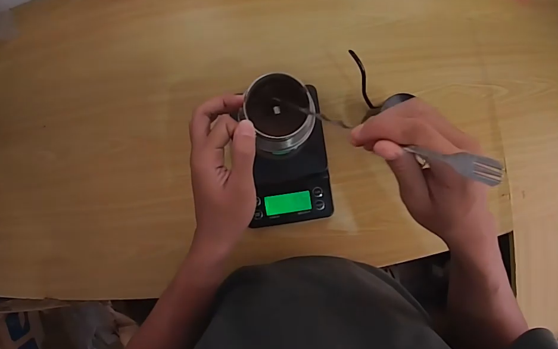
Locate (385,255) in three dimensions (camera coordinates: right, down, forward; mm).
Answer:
(157, 123, 522)

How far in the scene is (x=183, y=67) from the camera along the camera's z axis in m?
0.54

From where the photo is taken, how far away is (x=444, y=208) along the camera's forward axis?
240 millimetres

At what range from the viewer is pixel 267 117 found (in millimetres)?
364

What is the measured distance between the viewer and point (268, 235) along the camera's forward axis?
51.2cm

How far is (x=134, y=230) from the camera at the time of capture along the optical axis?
0.53 meters

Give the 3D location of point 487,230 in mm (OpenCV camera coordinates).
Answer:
(169, 49, 263)

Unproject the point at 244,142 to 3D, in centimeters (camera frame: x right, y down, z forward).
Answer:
(-3.2, -2.9, 33.2)

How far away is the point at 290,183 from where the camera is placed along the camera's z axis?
1.730 ft

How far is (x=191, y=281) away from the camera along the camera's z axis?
35.7 cm

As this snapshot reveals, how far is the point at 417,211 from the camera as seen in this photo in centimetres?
25.8

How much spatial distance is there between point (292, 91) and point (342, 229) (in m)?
0.25

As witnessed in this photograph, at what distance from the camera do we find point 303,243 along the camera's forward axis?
0.52 metres

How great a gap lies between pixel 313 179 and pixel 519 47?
46.2cm
